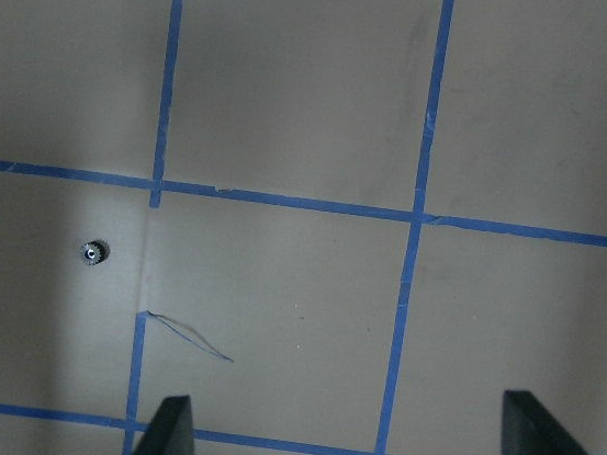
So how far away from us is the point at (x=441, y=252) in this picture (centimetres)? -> approximately 48.0 centimetres
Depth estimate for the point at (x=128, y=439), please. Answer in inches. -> approximately 19.9 inches
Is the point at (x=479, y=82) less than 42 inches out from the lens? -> yes
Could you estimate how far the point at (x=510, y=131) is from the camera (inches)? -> approximately 18.4 inches
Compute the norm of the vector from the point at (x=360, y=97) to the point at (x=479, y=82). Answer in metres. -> approximately 0.109 metres
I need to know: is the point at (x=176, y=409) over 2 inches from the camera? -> yes
